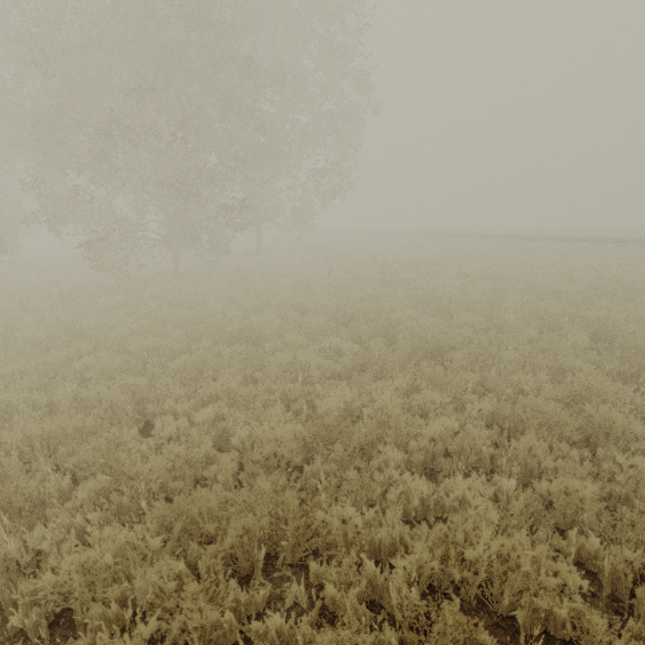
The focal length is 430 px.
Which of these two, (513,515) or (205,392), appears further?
(205,392)

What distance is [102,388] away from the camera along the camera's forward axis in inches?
270

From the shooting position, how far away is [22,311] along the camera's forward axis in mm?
13697

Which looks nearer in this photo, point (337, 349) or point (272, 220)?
point (337, 349)

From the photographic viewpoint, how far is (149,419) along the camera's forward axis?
671 centimetres

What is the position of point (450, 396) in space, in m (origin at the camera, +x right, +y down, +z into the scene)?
(1.97, 1.17, 6.62)

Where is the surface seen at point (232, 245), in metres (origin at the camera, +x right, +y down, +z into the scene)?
(-7.13, -5.92, 33.71)

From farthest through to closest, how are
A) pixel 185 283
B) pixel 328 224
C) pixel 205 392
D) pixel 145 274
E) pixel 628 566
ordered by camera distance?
pixel 328 224 > pixel 145 274 > pixel 185 283 > pixel 205 392 > pixel 628 566

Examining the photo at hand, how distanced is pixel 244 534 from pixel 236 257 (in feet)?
76.7

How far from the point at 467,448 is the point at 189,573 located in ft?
11.0

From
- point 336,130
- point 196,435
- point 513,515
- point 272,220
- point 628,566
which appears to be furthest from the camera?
point 272,220

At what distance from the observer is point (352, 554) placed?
3560 mm

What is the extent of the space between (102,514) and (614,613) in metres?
4.81

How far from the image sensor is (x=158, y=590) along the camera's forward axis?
3303 mm

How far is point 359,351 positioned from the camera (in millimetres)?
9187

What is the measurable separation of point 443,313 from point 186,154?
954cm

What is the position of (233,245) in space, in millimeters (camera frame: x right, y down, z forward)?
(-7033, -5929, 33748)

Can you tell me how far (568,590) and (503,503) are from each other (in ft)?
3.28

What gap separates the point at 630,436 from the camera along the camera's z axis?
5.15 metres

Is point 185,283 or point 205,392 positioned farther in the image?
point 185,283

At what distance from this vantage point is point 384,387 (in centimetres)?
646

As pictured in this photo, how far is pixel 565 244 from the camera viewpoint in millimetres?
24610

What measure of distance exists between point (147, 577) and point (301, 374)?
4.84 meters
